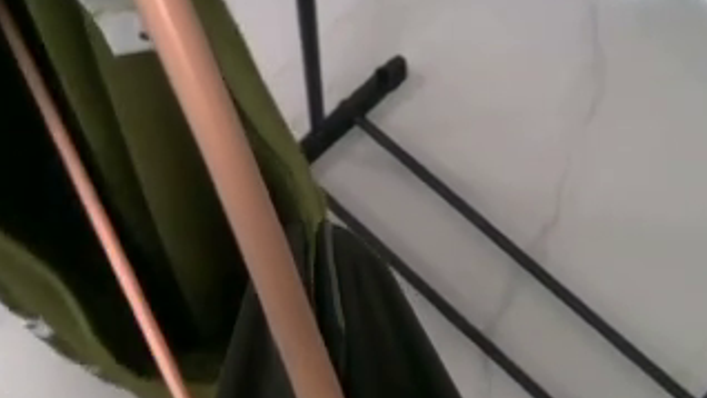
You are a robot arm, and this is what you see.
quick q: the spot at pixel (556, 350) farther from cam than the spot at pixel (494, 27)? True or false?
False
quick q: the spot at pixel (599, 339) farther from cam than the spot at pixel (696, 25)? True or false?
False
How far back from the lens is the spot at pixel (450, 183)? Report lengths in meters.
Roughly 1.24 m
